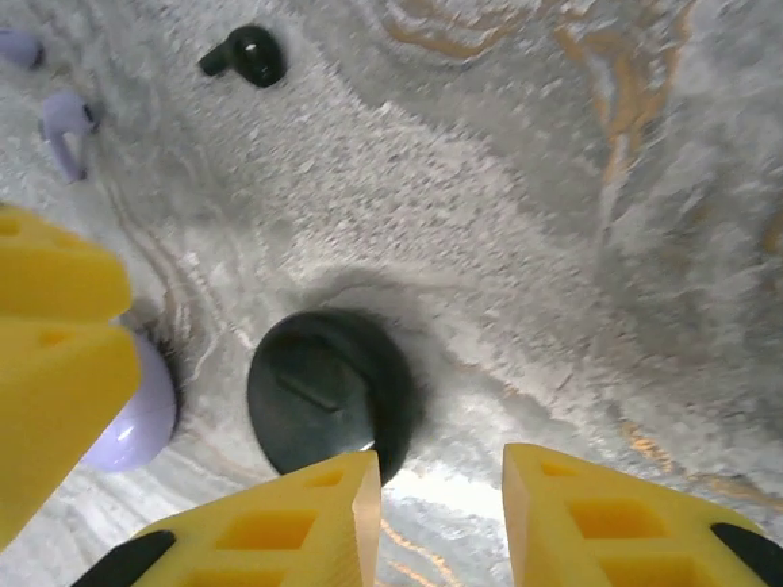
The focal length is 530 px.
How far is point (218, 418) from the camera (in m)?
0.17
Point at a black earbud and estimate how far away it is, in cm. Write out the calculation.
Location: (250, 50)
Endpoints: (240, 74), (252, 25)
Size in the image = √((252 − 240)² + (74 − 25)²) = 50 px
Real size ≈ 1.3 cm
Distance = focal length × real size / size in the image = 530 × 1.3 / 50 = 13.8 cm
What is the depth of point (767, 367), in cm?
9.9
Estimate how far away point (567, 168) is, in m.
0.11
